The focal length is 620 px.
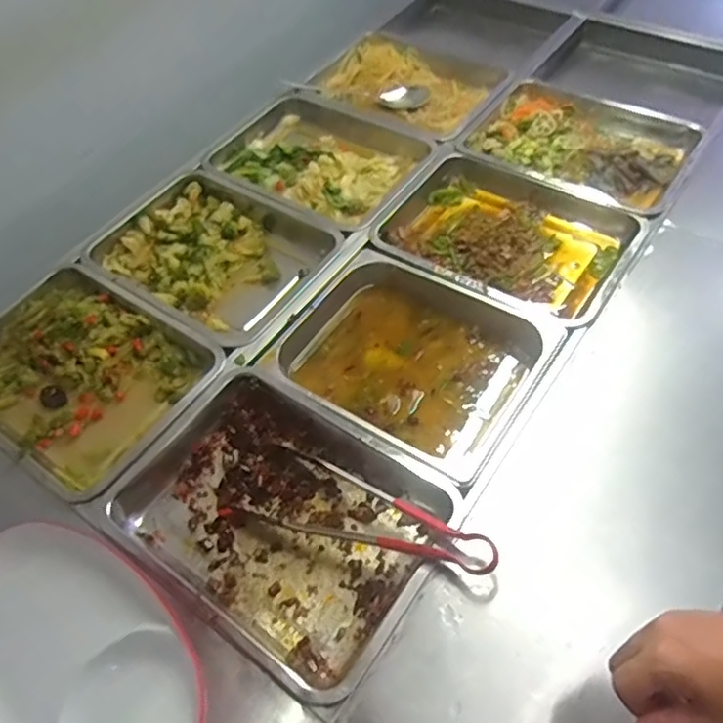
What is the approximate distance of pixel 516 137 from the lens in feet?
3.571

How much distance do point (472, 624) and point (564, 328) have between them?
384 millimetres

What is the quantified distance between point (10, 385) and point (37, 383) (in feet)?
0.121

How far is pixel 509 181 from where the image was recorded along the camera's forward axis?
102.7cm

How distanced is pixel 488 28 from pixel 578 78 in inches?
9.32

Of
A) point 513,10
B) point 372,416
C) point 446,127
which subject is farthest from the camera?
point 513,10

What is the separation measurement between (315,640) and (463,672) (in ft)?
0.513

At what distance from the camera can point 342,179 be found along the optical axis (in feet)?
3.467

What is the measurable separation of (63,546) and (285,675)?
10.15 inches

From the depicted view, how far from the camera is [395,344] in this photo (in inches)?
34.50

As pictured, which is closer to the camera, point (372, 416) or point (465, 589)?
point (465, 589)

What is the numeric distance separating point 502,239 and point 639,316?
0.234 meters

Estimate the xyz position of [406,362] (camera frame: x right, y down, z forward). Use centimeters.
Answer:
(6.2, 0.2, 85.5)

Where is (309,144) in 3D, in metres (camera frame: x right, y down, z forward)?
(-0.095, -0.395, 1.135)

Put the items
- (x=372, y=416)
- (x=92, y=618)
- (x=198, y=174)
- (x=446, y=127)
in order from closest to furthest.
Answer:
(x=92, y=618) → (x=372, y=416) → (x=198, y=174) → (x=446, y=127)

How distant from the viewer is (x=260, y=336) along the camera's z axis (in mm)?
847

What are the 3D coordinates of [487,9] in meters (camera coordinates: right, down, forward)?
(0.276, -0.774, 1.373)

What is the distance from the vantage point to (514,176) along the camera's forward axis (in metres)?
1.023

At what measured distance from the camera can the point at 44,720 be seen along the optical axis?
55.1 centimetres

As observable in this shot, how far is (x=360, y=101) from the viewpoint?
119.6 centimetres

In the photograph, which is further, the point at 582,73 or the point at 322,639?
the point at 582,73

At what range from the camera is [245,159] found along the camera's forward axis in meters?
1.093

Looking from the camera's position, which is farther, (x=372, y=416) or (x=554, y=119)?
(x=554, y=119)
